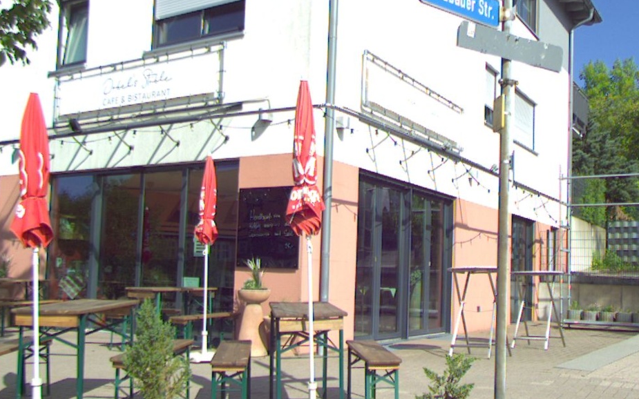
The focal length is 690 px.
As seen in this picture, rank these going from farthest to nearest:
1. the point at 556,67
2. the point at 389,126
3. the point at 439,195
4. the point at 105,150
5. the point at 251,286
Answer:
the point at 439,195 → the point at 105,150 → the point at 389,126 → the point at 251,286 → the point at 556,67

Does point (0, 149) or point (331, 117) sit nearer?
point (331, 117)

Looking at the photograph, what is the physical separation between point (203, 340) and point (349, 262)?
2.25 metres

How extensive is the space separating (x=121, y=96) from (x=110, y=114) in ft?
1.03

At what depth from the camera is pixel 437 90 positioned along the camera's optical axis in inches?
472

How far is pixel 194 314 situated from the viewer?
8284 millimetres

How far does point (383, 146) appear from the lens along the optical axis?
405 inches

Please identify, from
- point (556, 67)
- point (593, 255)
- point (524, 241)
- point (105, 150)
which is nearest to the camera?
point (556, 67)

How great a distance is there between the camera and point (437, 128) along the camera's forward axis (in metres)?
11.8

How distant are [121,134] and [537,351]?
6.83 metres

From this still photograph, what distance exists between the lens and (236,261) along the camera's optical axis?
9069 millimetres

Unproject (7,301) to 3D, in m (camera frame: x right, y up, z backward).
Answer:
(-5.14, -1.63, -11.47)

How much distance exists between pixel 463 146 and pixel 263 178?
16.7 feet

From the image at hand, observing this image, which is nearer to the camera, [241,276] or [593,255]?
[241,276]

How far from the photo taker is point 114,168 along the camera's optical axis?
426 inches

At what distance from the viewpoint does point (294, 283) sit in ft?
28.0

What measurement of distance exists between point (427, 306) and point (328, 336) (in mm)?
7851

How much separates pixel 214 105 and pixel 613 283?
11116 mm

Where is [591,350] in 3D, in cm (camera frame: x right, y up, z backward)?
(378, -202, -932)

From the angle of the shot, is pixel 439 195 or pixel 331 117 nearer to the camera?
pixel 331 117

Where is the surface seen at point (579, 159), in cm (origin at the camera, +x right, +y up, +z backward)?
(906, 134, -2364)

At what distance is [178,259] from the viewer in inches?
388

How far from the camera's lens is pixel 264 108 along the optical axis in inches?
310
